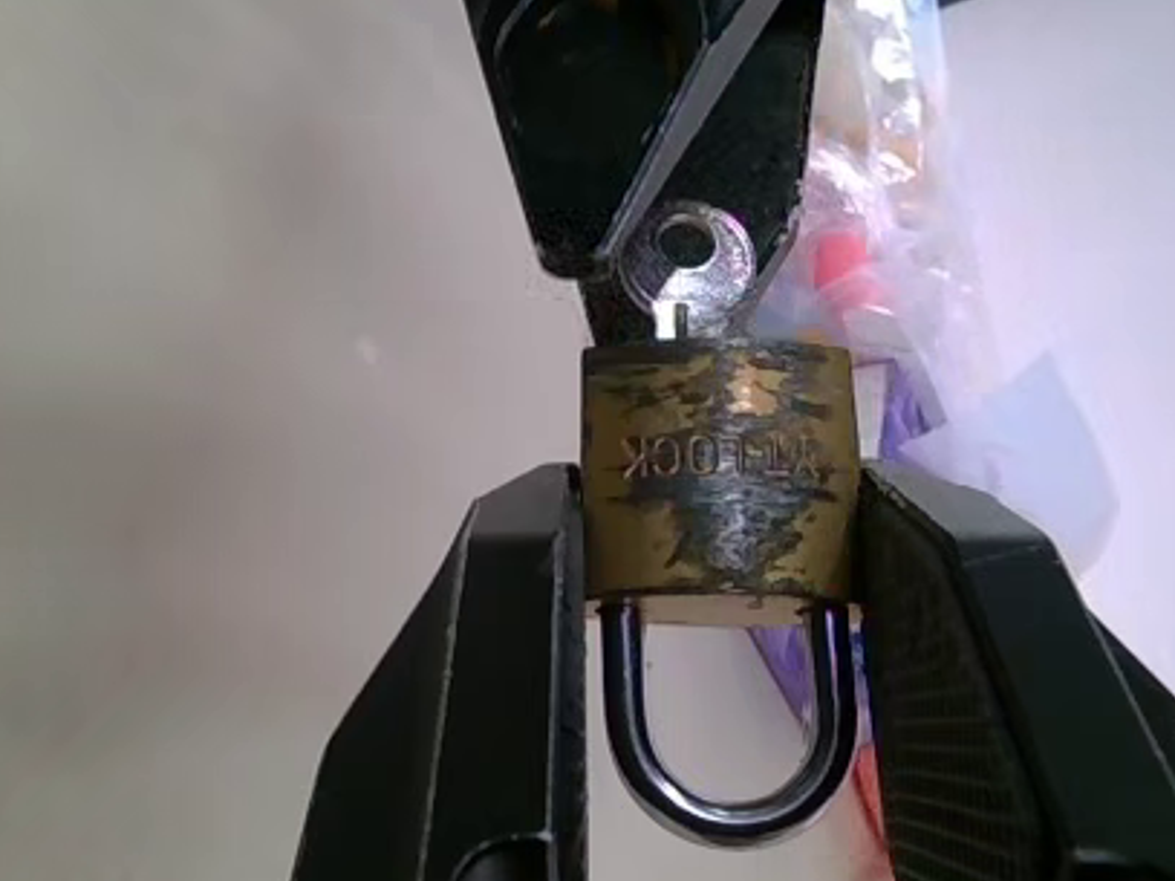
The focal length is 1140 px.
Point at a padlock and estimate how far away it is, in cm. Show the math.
Location: (720, 440)
Endpoints: (721, 339), (721, 622)
Size in pixels = 622 - 339 = 283 px
Actual size ≈ 2.4 cm
Distance from the camera = focal length * actual size / size in pixels = 1140 * 2.4 / 283 = 9.7 cm
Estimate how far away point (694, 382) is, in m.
0.098
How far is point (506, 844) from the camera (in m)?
0.061
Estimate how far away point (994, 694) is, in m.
0.065
